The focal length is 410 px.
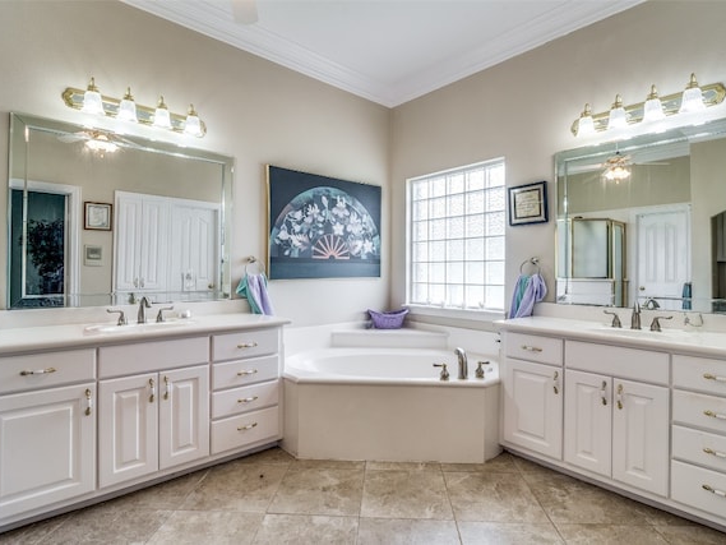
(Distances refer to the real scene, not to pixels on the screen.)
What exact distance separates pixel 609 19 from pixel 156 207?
10.4 ft

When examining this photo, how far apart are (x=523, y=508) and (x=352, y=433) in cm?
103

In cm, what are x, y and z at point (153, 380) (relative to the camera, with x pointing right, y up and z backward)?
(-110, -57, -219)

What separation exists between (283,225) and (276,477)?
1.80 meters

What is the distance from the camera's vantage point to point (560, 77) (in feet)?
9.37

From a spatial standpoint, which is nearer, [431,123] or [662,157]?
[662,157]

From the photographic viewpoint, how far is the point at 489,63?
127 inches

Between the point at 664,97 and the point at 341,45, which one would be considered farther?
the point at 341,45

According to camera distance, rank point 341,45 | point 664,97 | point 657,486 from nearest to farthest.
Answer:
point 657,486, point 664,97, point 341,45

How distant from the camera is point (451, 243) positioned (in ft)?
12.1

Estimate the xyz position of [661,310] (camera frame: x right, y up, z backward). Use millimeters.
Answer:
(1771, -227, -2413)

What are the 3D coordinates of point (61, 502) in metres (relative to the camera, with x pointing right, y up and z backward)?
(-1.39, -1.06, -1.93)

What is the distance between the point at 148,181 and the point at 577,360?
2.81 m

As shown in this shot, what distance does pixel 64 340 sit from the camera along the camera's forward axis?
1.91 metres

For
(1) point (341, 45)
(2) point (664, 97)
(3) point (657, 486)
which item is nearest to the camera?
(3) point (657, 486)

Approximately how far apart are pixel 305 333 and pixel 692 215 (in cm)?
272

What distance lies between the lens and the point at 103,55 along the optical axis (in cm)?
251

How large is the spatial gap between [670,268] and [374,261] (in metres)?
2.28

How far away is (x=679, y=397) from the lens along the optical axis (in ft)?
6.23

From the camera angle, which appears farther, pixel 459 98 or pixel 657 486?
pixel 459 98

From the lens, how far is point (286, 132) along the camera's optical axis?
10.9ft

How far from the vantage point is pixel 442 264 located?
377 cm

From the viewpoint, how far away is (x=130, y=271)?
2582mm
